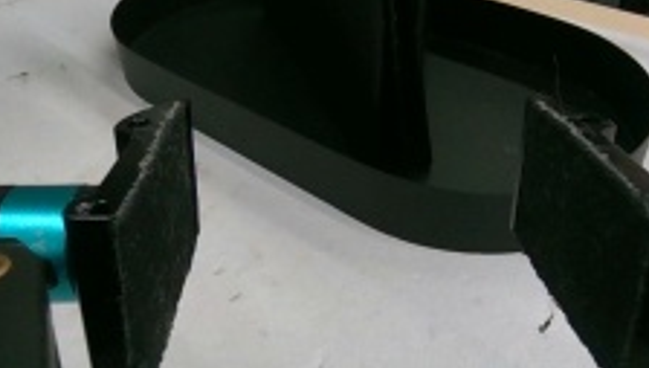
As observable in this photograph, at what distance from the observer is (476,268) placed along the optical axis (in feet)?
0.765

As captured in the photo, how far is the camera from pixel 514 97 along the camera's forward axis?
323 mm

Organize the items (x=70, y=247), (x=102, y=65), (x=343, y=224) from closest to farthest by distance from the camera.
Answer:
1. (x=70, y=247)
2. (x=343, y=224)
3. (x=102, y=65)

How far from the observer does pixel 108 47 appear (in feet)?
1.255

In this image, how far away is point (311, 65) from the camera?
0.330 metres

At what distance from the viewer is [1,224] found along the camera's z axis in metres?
0.080

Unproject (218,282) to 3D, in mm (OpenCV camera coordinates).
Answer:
(-39, 36, 232)

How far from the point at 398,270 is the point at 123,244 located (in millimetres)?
167

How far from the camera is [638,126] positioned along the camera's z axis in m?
0.274

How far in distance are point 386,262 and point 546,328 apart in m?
0.060

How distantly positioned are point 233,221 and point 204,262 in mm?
24

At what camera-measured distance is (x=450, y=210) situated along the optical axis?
0.228 meters

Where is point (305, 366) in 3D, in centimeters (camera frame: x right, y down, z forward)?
(-0.6, 5.9, 20.3)

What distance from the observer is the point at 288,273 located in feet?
0.770

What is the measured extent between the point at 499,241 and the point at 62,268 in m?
0.184

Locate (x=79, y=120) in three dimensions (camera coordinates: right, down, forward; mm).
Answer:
(-126, -33, 320)

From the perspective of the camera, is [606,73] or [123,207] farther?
[606,73]

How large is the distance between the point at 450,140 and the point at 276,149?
0.084m

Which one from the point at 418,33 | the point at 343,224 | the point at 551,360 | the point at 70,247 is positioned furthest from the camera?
the point at 343,224

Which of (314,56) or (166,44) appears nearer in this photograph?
(314,56)

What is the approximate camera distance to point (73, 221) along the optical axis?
2.95 inches

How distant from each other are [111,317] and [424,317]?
0.507 feet

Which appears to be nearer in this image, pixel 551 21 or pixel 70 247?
pixel 70 247
